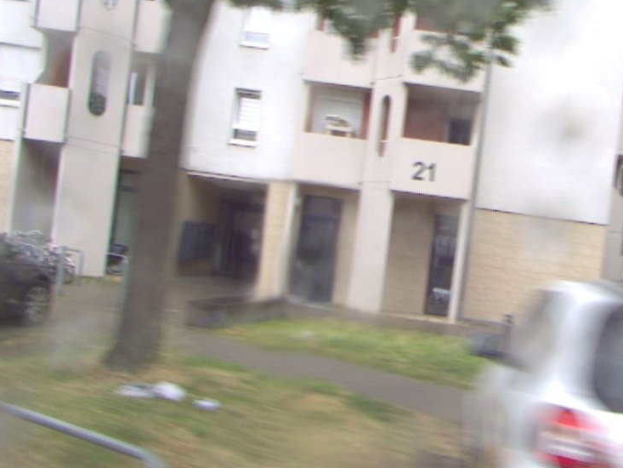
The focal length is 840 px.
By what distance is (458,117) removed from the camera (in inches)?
915

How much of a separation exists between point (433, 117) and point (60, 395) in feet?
58.8

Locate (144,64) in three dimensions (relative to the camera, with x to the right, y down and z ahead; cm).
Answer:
(-431, -431, 2423)

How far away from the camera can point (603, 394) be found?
312 centimetres

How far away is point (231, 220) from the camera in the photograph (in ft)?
90.5

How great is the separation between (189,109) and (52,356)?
3146 millimetres

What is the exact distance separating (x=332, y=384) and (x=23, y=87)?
1585cm

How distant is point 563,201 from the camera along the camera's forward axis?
882 inches

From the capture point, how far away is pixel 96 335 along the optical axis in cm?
1144

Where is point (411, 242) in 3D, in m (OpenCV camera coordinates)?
(2.79, 0.21, 23.28)

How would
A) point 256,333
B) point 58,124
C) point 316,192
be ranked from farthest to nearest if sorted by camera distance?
point 316,192, point 58,124, point 256,333

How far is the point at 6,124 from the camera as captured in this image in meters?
23.9

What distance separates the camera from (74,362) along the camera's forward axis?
794cm

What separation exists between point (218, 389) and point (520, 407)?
4.08 metres

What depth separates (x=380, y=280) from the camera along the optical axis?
21587mm

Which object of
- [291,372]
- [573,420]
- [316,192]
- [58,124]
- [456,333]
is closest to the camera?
[573,420]

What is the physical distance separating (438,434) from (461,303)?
609 inches

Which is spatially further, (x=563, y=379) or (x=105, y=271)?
(x=105, y=271)

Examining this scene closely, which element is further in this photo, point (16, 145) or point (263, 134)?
point (263, 134)

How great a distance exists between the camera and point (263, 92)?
24.3m

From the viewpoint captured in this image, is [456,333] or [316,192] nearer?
[456,333]

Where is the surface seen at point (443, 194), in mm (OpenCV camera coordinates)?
(3343, -974, 21147)

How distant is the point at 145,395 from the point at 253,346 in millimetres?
5176
